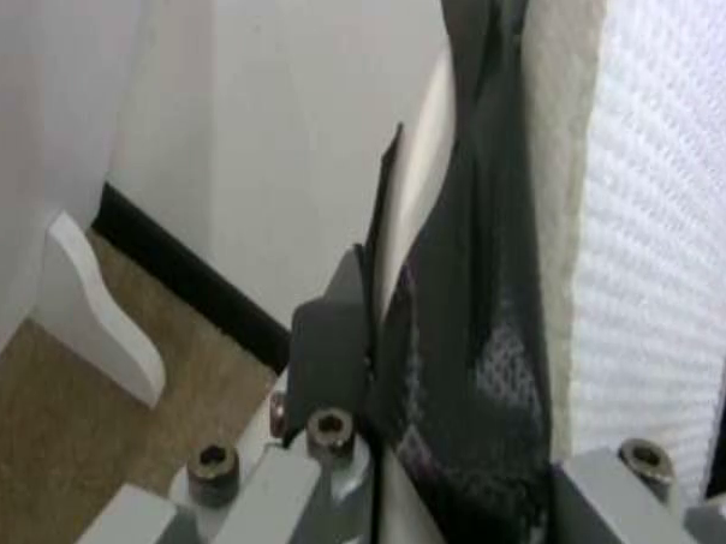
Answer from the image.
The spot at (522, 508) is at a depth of 9.1 cm.
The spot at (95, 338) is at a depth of 52.4 cm.
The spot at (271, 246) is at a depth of 57.7 cm.
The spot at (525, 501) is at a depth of 9.2 cm.
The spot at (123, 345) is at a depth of 52.4 cm.
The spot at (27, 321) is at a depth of 52.8 cm.
